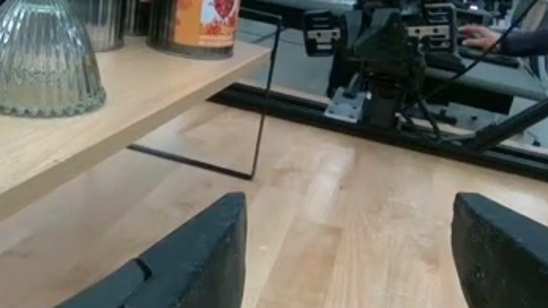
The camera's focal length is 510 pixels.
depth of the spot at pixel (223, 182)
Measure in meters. 0.552
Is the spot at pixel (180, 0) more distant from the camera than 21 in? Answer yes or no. no
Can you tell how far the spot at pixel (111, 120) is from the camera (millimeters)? 266
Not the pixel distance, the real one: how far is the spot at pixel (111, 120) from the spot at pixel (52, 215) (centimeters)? 21.5
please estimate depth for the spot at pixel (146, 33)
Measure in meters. 0.454
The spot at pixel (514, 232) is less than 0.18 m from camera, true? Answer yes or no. yes
